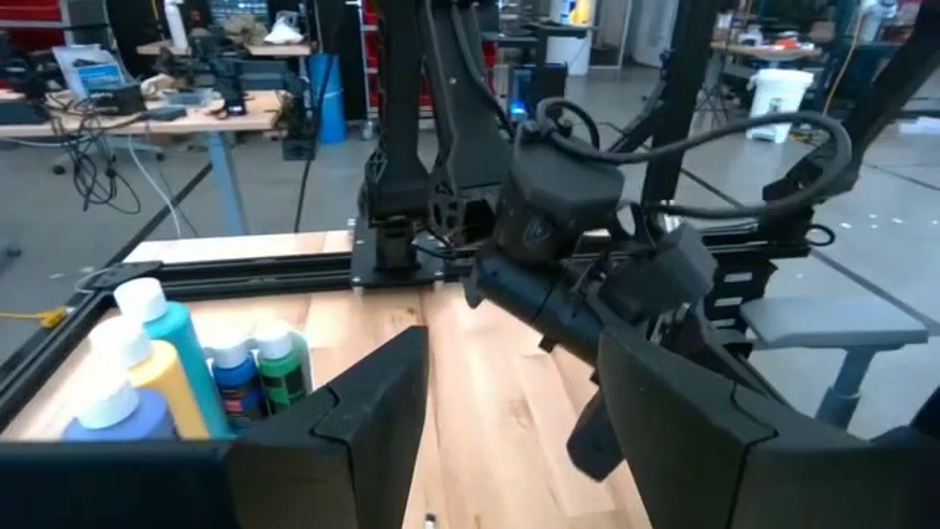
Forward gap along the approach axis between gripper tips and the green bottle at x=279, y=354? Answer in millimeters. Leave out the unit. 241
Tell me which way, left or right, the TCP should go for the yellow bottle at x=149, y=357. left
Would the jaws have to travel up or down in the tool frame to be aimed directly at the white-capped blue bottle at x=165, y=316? down
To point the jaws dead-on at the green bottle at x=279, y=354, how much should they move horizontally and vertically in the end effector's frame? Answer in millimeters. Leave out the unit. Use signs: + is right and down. [-169, 141]
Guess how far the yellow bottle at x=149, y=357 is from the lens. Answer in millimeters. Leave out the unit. 305
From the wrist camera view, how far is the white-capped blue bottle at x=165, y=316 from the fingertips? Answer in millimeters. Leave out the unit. 330
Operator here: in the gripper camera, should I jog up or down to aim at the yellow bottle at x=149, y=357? down
